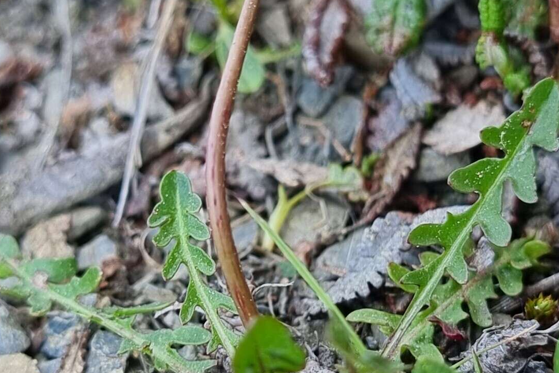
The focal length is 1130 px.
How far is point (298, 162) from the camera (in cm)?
14.4
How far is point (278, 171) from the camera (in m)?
0.141
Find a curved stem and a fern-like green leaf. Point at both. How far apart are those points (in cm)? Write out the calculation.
Curved stem: at (226, 112), depth ≈ 12.2 cm
Fern-like green leaf: at (486, 204), depth ≈ 12.3 cm
Offset across the image ≈ 3.0 cm
Depth offset = 12.3 - 12.2 = 0.1 cm
Distance = √(offset across the image² + depth offset²) = √(3.0² + 0.1²) = 3.0 cm
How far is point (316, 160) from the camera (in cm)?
14.4
